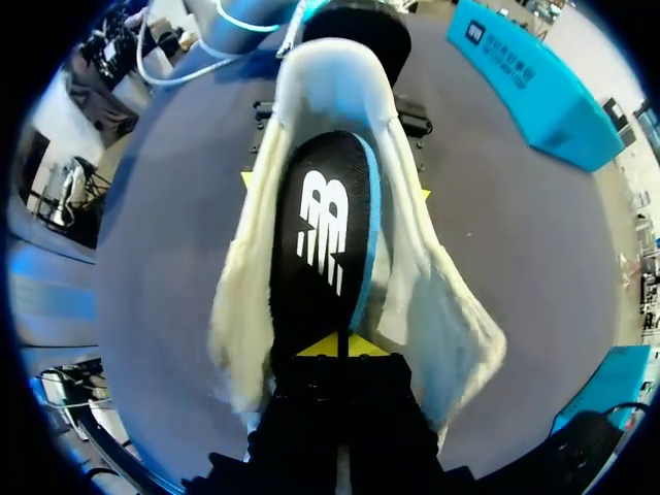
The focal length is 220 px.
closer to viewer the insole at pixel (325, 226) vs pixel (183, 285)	The insole at pixel (325, 226)
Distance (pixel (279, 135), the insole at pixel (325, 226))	4.7 centimetres
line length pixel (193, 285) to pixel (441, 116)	31.1 centimetres
